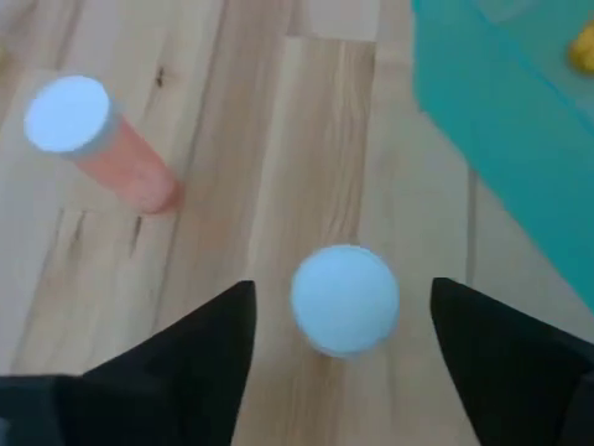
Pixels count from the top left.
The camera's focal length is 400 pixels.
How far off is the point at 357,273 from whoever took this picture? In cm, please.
9.8

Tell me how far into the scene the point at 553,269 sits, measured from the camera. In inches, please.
6.1

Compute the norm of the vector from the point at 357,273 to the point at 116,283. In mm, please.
115

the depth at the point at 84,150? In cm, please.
12.0

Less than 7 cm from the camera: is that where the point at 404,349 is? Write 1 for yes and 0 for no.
0

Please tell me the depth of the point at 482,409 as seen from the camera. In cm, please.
7.9

